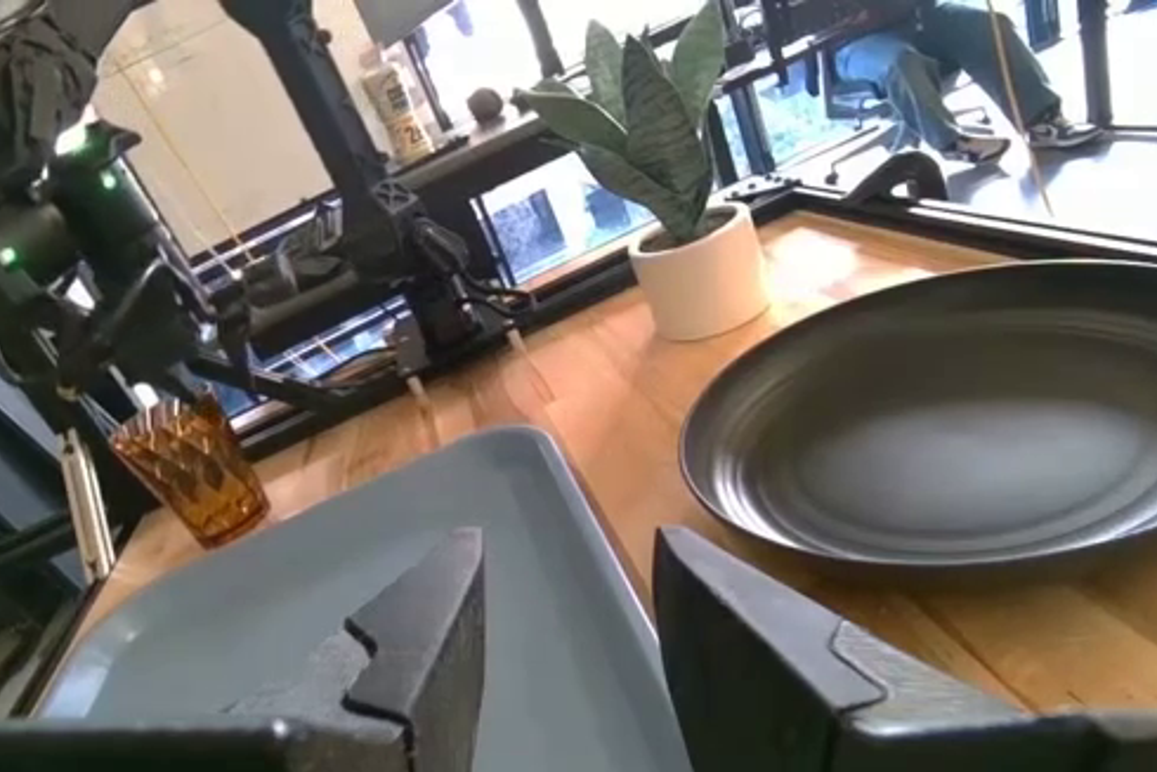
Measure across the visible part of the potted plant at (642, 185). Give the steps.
True span ≈ 21.8 cm
Endpoints: (619, 44), (668, 338)
Span in pixels = sqrt((668 - 619)^2 + (338 - 44)^2) = 298 px
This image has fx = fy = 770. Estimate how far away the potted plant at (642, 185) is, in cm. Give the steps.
Distance = focal length * true span / span in pixels = 770 * 21.8 / 298 = 56.3 cm
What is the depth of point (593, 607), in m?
0.373
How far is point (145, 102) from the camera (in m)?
2.856
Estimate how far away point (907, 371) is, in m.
0.428
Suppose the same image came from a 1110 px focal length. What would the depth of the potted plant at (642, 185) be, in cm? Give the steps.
Distance = focal length * true span / span in pixels = 1110 * 21.8 / 298 = 81.2 cm
